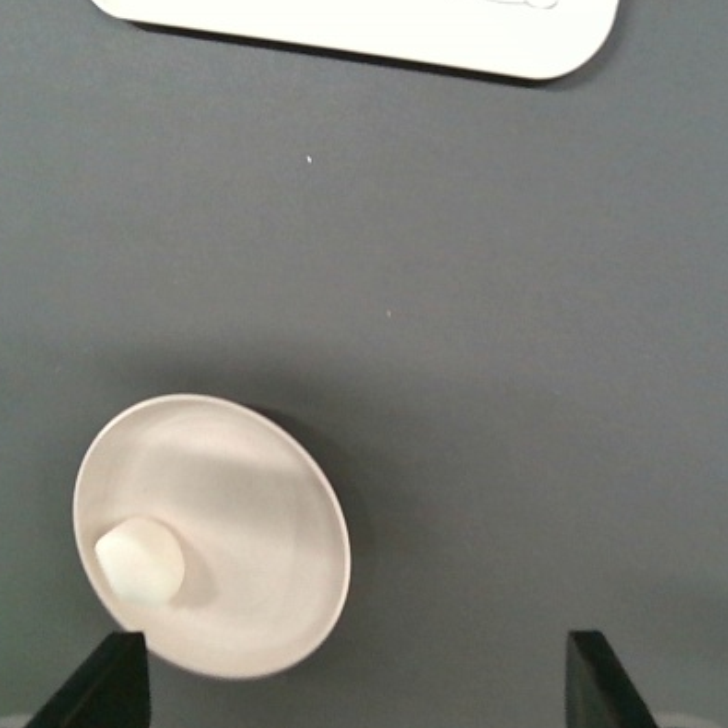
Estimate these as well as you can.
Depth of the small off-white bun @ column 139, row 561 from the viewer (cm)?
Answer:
I'd estimate 49.4 cm.
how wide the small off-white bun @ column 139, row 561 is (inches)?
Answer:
I'd put it at 2.2 in.
